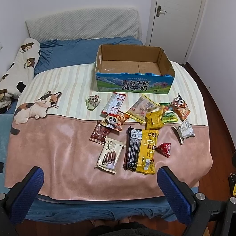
Q: How much more distant than the white Franzzi packet @ (110, 155) is the grey pillow @ (81, 23)?
A: 99.6 centimeters
Q: How far away does the panda packet @ (114, 120) sit from the point where this was shot?
A: 49.9 centimeters
Q: The bear-print bolster @ (16, 75) is how far from the camera?
A: 96.9 centimeters
Q: Say whether the bed blanket @ (59, 149) is located less than 70 centimeters from the camera that shot this. Return a boolean.
A: true
Q: the depth at the surface at (114, 29)?
A: 157.9 centimeters
Q: Could you estimate how far the small red packet @ (164, 148) is from the camera?
A: 45.3 centimeters
Q: In this picture, how far from the camera is the surface at (70, 143)?
A: 45.8 centimeters
